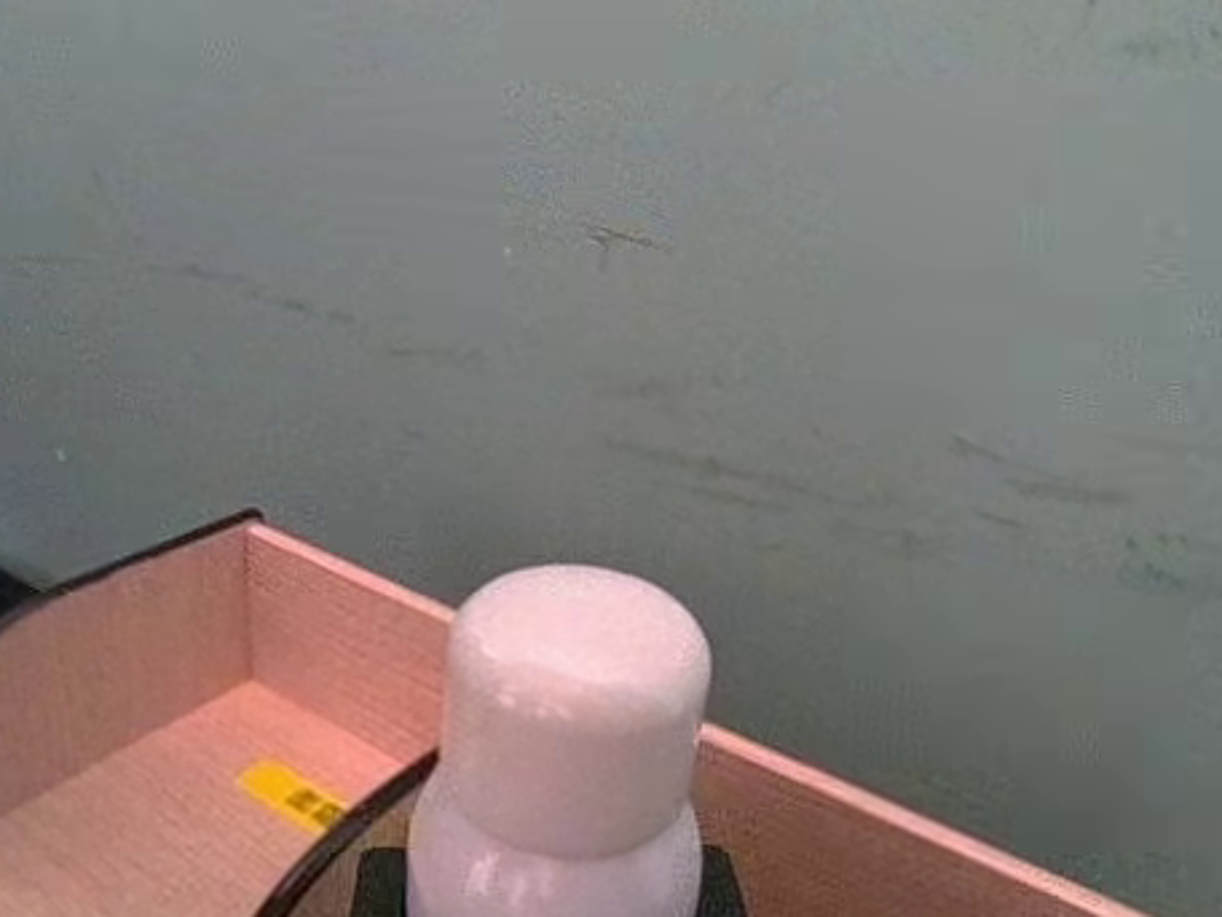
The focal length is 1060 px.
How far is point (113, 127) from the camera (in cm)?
39.5
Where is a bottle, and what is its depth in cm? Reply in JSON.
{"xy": [550, 848], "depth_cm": 12.7}
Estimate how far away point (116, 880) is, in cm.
25.5
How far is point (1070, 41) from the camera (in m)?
0.22
